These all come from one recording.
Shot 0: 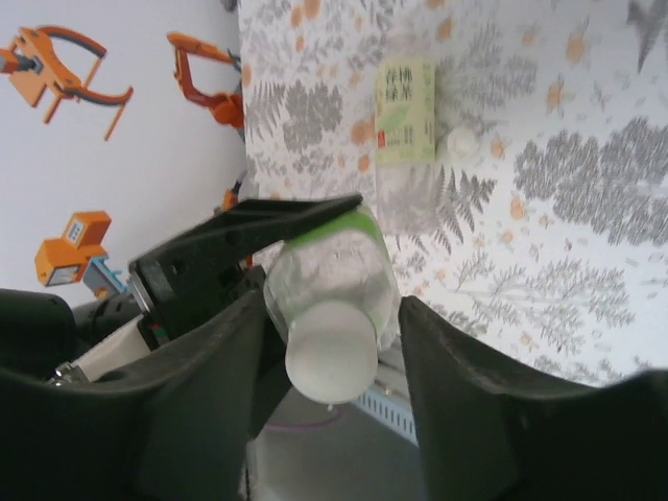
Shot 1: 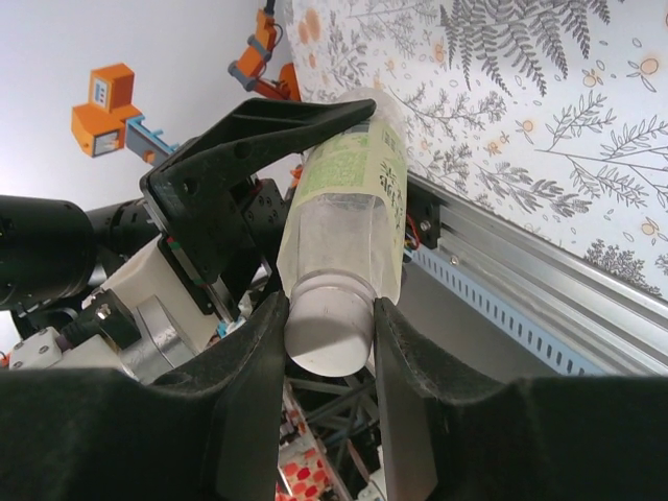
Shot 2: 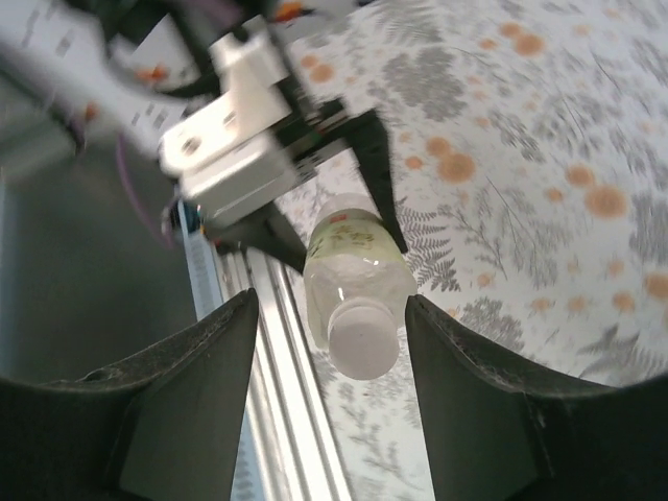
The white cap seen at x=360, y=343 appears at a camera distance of 17.0 cm.
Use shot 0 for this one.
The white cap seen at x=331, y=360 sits 13.8 cm from the camera.
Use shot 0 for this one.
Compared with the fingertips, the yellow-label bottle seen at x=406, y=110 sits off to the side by 6.8 cm right.
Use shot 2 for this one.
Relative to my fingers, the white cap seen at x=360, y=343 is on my right.
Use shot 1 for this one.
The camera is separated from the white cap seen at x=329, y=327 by 12.9 cm.
